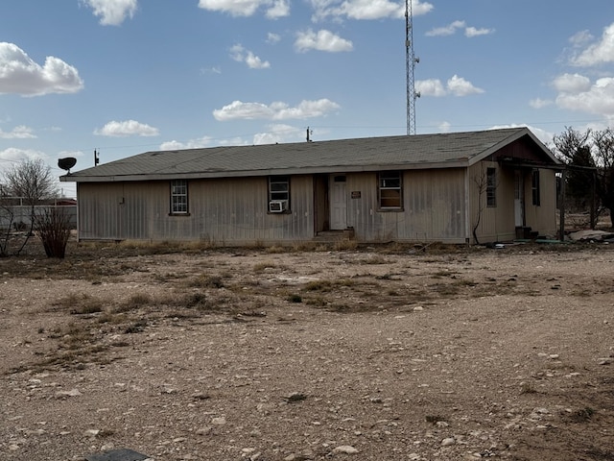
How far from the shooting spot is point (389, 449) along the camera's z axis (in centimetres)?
425

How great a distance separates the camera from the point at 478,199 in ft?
65.0

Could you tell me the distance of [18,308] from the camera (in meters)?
9.52

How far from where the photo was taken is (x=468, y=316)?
8.34 metres

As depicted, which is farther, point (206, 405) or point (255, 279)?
point (255, 279)

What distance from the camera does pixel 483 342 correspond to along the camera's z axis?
6977 mm

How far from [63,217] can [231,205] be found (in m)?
5.36

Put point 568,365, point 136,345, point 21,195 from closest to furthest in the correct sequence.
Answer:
point 568,365 → point 136,345 → point 21,195

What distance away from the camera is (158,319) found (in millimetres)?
8484

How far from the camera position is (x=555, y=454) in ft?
13.4

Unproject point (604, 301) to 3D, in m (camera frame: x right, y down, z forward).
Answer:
(3.77, 0.89, 9.16)

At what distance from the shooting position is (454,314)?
27.9 ft

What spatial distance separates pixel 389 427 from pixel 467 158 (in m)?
14.8

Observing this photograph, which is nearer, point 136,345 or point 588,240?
point 136,345

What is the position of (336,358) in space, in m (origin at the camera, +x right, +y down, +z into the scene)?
(0.26, 1.15, 6.48)

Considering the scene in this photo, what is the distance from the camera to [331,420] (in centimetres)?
481

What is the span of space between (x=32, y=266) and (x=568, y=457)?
1359 centimetres

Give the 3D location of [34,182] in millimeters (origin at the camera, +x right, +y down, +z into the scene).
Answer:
(-16037, -2790, 42500)

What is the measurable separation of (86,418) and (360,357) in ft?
8.19

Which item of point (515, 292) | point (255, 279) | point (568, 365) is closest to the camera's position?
point (568, 365)

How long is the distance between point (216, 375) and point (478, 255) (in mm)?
11987

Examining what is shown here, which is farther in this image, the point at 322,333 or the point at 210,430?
the point at 322,333

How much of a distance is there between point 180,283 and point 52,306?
2.63 metres
